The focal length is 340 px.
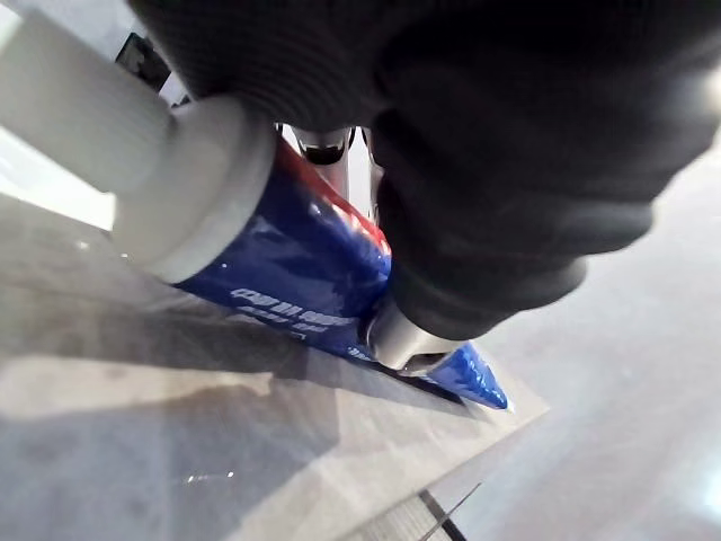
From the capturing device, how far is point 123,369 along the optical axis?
0.257 ft

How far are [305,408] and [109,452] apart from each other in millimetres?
47

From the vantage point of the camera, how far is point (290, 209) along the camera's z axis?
3.03 inches

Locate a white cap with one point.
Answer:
(145, 158)

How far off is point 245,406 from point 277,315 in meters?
0.025

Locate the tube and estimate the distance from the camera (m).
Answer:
(286,265), 0.084 m

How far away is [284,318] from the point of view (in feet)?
0.322

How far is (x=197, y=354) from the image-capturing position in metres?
0.097

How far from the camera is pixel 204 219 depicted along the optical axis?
0.066 meters

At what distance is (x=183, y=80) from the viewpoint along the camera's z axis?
66 mm

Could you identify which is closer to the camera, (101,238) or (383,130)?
(383,130)

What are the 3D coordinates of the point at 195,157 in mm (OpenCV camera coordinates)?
(-32, -24, 62)

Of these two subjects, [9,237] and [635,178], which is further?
[9,237]

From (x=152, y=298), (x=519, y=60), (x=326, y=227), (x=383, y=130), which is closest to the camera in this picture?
(x=519, y=60)

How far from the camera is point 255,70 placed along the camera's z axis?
6.0 cm

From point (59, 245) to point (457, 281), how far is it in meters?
0.114

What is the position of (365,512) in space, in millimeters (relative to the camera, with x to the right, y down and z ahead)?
(-1, 56, 83)

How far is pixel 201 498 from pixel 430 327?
59mm

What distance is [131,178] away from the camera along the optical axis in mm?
61
